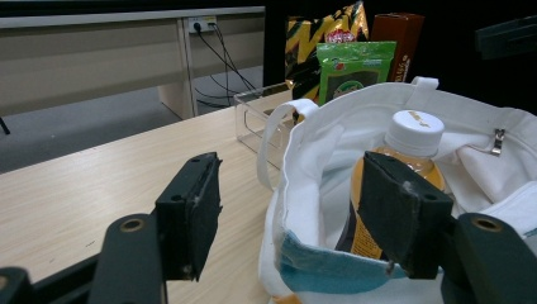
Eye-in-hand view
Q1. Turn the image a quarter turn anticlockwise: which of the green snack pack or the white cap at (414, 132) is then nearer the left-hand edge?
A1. the green snack pack

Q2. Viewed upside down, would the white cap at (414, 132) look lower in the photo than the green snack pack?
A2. no

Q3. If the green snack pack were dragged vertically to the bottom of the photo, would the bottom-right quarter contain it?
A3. yes

